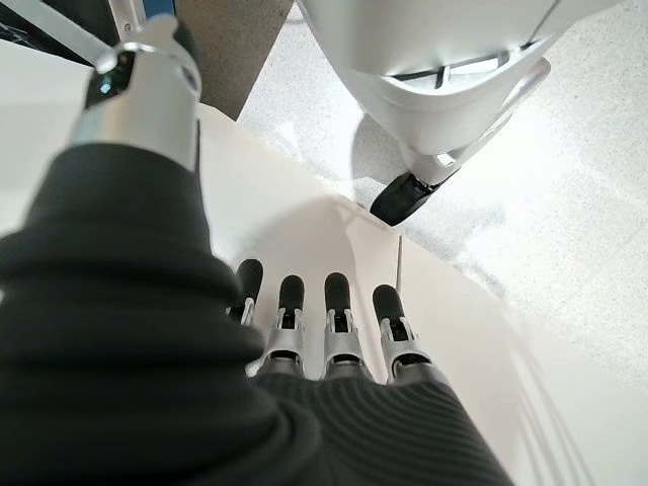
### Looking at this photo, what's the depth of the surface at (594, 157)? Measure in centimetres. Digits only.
51.0

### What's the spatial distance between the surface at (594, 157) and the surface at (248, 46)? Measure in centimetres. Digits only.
60.4

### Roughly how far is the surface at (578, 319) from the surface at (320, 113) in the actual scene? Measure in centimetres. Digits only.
55.7

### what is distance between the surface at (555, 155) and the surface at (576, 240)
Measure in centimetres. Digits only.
14.2

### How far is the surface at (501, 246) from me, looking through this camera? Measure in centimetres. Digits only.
55.6

